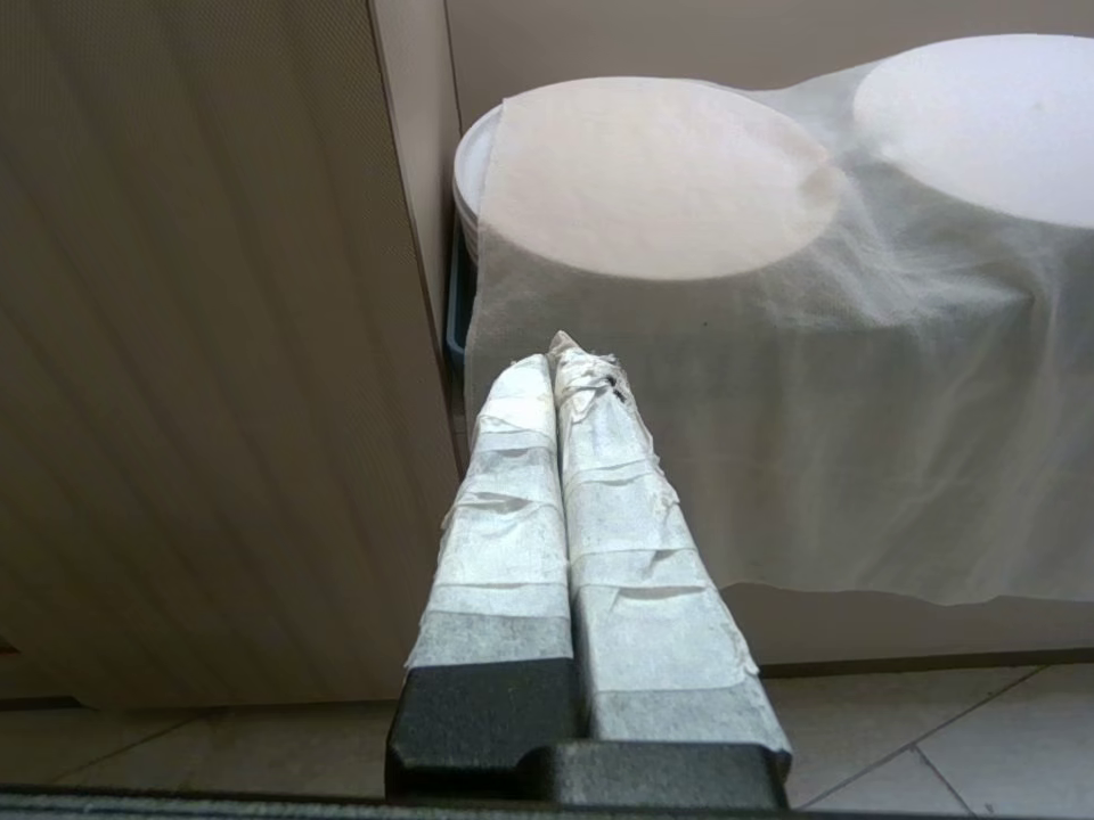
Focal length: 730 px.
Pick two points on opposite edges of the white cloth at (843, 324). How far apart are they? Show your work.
Physical size ≈ 38.4 cm
Endpoints: (843, 72), (843, 589)
Apparent size = 589 − 72 = 517 px
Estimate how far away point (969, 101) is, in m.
0.49
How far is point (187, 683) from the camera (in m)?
0.68
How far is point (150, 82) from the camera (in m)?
0.29
